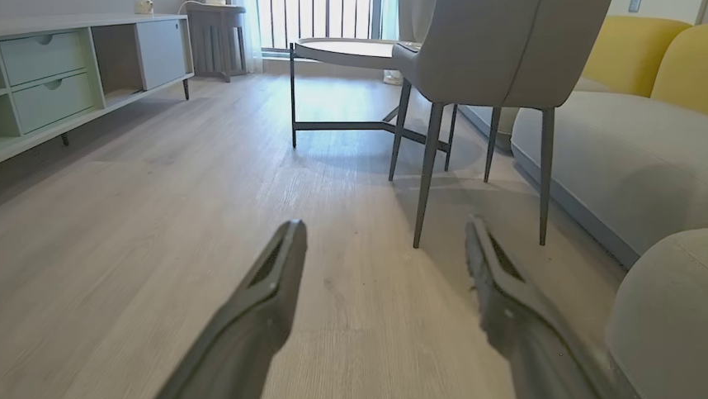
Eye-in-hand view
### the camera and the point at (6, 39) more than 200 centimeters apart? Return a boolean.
false

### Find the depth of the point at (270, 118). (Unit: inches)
approx. 94.2 inches

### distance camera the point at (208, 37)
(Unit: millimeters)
approx. 3563 millimeters

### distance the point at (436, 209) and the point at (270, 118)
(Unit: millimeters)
approx. 1381 millimeters

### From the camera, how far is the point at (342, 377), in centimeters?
approx. 76.0 centimeters

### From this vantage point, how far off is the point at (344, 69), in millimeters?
approx. 3733 millimeters

